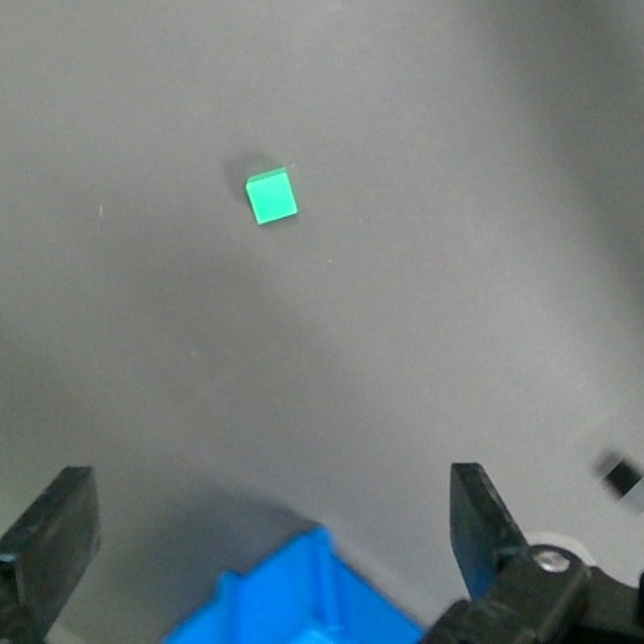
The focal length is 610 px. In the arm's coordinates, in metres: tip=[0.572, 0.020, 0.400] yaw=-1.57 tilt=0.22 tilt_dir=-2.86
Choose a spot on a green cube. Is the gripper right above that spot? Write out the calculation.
Green cube: at (272, 198)
Where the gripper would land: (273, 214)
Offset right in the image ≈ -0.001 m
Offset up in the image ≈ 0.015 m
Image right, in the arm's axes = (cos(yaw), sin(yaw)) = (cos(-1.57), sin(-1.57)) = (0.001, -1.000)
Image up, in the arm's axes = (-sin(yaw), cos(yaw)) = (1.000, 0.001)
Move = offset right × image right + offset up × image up = -0.001 × (0.001, -1.000) + 0.015 × (1.000, 0.001) = (0.015, 0.001) m
Target = tip + move = (0.572, 0.020) + (0.015, 0.001) = (0.587, 0.021) m
Distance to move = √(0.015² + 0.001²) = 0.015 m
Lined up (within 0.02 m)? 0.015 < 0.02, so yes
